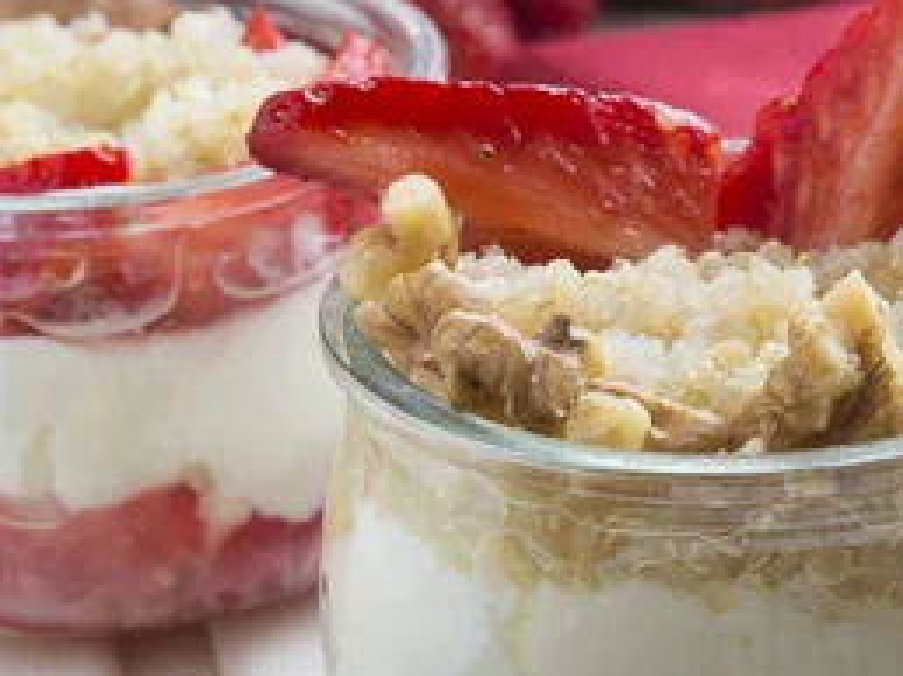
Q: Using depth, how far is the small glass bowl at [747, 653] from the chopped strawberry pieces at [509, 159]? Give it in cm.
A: 6.0 centimetres.
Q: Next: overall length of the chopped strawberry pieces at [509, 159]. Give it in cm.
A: 4.6 centimetres.
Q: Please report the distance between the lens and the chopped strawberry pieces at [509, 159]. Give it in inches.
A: 16.3 inches.
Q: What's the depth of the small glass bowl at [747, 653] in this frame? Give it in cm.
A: 38.3 centimetres.
